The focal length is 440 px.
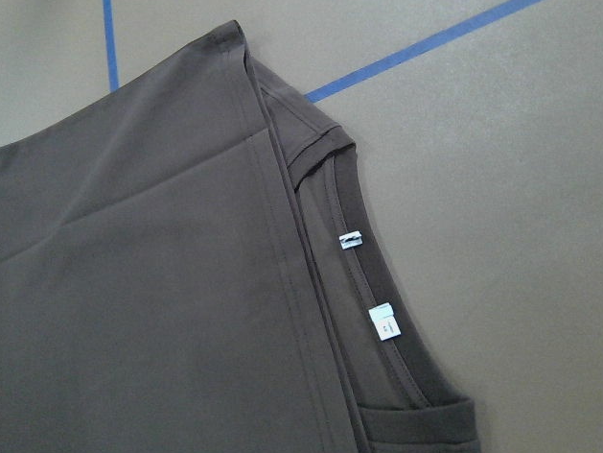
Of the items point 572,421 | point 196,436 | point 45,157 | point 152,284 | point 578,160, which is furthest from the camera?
point 45,157

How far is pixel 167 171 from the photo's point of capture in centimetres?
35.4

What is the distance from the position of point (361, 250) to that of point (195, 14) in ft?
0.895

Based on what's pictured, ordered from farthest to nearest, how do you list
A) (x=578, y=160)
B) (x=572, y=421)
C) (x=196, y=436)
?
1. (x=196, y=436)
2. (x=578, y=160)
3. (x=572, y=421)

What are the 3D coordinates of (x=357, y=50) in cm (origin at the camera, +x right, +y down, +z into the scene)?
(4.0, -12.7, 32.0)

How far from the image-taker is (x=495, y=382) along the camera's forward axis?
0.229 m

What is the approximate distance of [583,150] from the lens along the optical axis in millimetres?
245

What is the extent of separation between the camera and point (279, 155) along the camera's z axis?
12.54 inches

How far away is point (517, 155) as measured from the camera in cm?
25.7

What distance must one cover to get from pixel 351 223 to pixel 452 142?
7.9 centimetres

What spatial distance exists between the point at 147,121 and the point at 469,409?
32.2 cm

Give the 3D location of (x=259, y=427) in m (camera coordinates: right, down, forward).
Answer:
(-0.025, 0.121, 0.268)

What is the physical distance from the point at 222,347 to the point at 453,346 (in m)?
0.145

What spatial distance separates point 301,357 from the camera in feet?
0.885

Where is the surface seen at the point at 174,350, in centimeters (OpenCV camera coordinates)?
(-8.7, 8.6, 30.5)

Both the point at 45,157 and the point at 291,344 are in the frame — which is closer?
the point at 291,344

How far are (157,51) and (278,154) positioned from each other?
6.97 inches

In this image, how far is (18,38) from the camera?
0.496 m

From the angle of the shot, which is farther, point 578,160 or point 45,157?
point 45,157

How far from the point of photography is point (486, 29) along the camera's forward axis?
0.287 metres

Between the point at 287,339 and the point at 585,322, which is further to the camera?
the point at 287,339

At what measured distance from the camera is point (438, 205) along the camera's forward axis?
10.48 inches

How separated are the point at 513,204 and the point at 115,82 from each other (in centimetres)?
35.5
